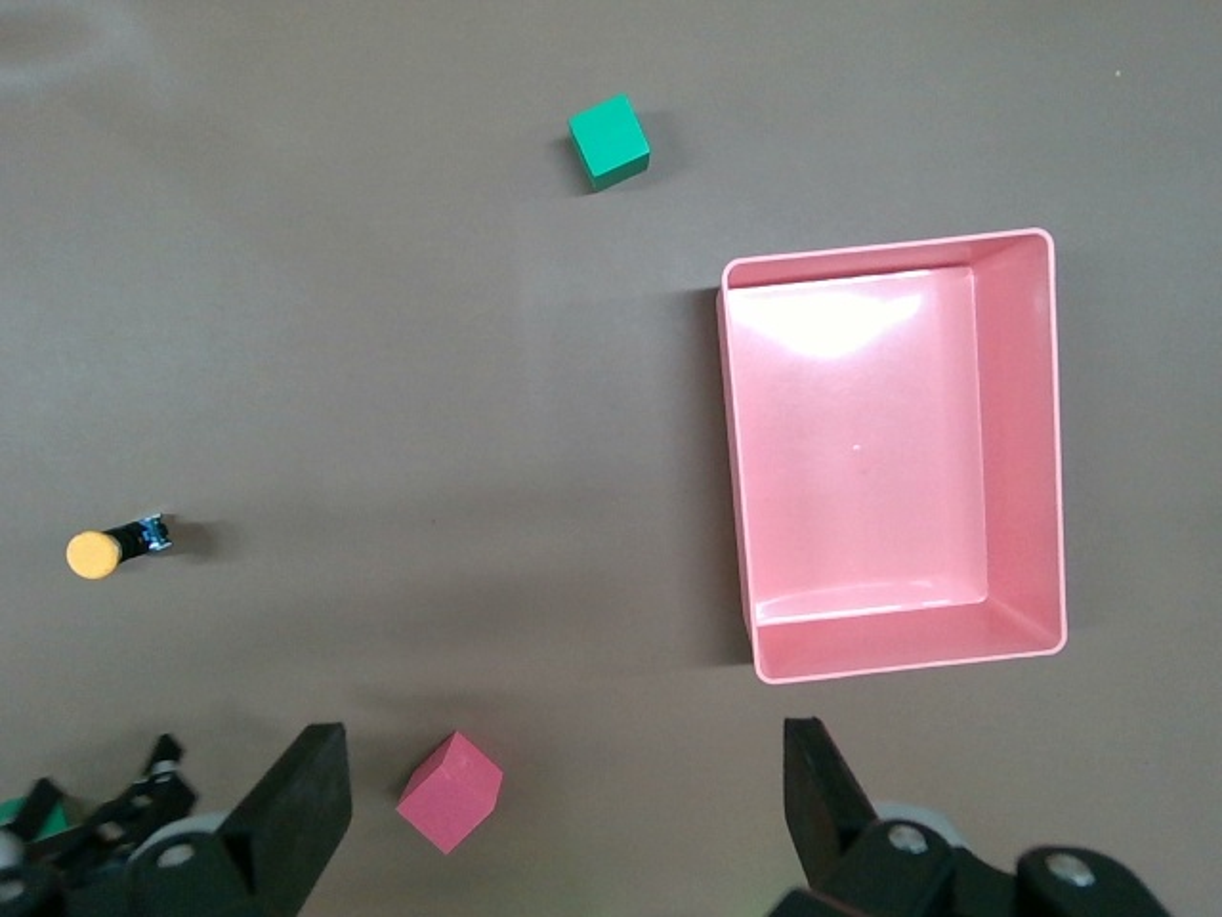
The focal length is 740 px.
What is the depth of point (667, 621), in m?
0.665
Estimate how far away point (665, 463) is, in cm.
64.8
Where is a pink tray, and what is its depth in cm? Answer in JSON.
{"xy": [888, 367], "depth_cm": 63.5}
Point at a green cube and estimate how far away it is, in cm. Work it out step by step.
Pixel: (608, 138)
Opposite edges: (594, 108), (626, 177)
Size in pixels = sqrt((626 - 594)^2 + (177 - 108)^2) = 76 px
Real size: about 5.7 cm
Depth = focal length * real size / size in pixels = 740 * 5.7 / 76 = 55.5 cm
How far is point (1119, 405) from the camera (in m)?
0.641
